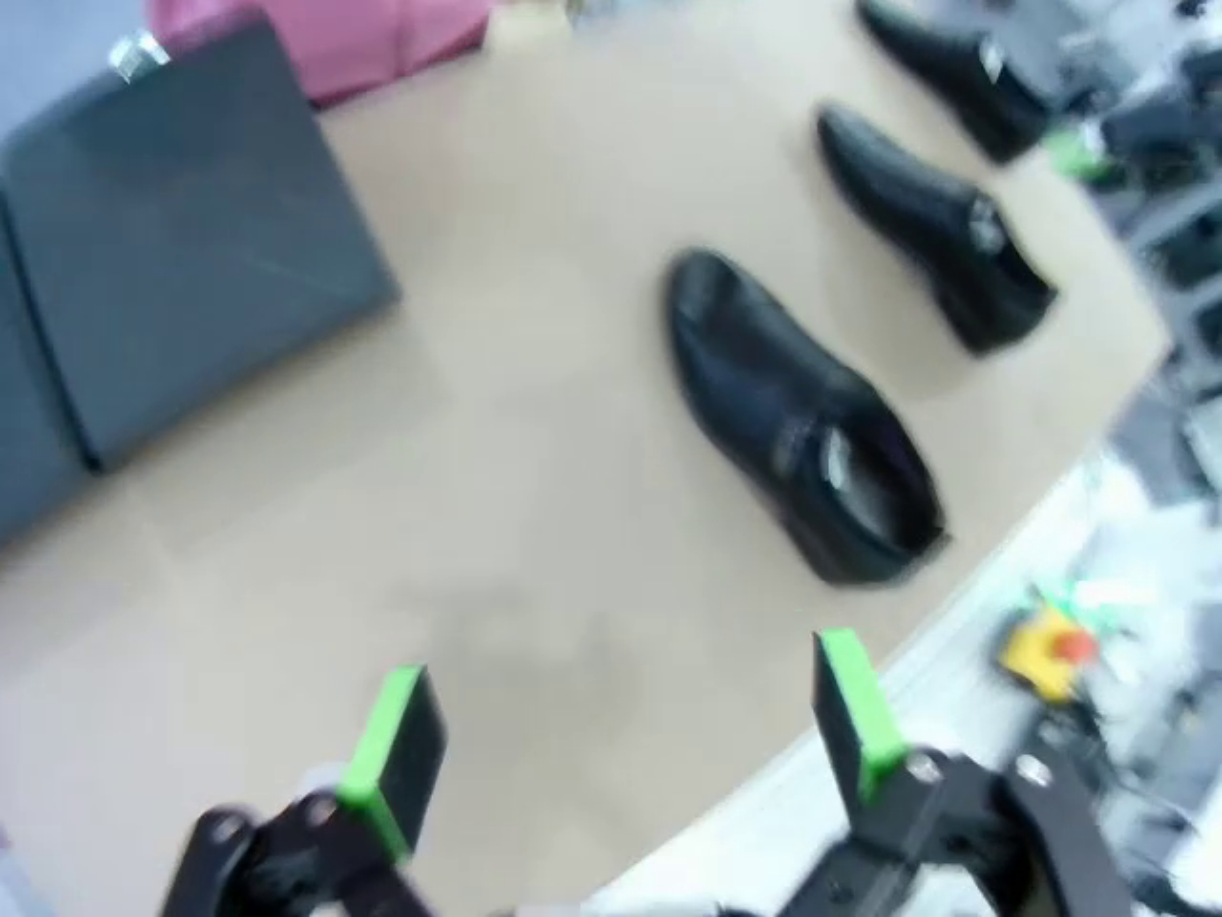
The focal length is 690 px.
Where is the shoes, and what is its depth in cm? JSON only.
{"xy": [802, 440], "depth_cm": 40.5}
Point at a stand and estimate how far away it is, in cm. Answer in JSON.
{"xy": [174, 251], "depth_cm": 34.3}
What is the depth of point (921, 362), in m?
0.532
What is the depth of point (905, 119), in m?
0.604
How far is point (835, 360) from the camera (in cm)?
42.4
